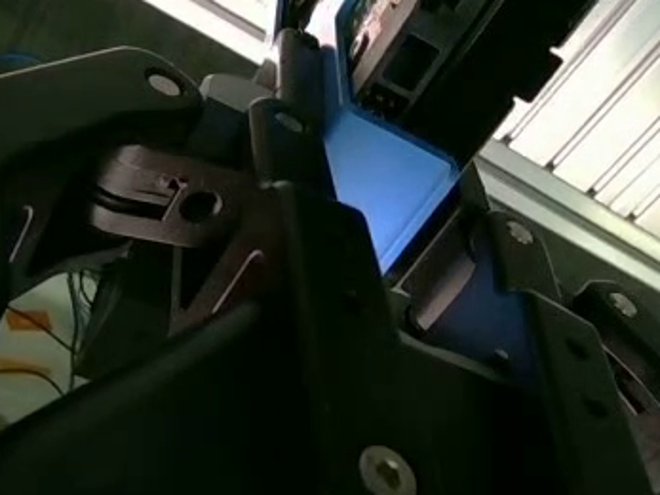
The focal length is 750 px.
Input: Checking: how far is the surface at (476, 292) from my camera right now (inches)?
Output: 4.8 inches
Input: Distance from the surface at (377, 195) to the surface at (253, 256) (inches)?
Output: 1.8 inches
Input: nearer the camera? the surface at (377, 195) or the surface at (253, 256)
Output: the surface at (253, 256)
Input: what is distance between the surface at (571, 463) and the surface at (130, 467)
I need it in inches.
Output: 1.8 inches
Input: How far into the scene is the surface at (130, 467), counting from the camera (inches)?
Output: 2.6 inches
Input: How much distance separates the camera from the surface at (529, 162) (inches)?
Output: 20.4 inches
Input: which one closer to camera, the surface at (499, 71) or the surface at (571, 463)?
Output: the surface at (571, 463)
